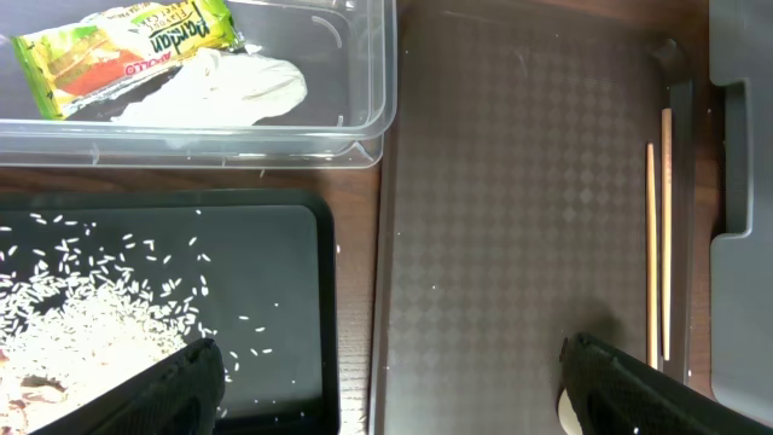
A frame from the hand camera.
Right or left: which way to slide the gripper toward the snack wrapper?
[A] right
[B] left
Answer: B
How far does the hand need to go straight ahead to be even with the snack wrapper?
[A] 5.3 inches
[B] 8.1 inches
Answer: B
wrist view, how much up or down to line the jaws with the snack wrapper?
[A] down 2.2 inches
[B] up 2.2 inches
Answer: B
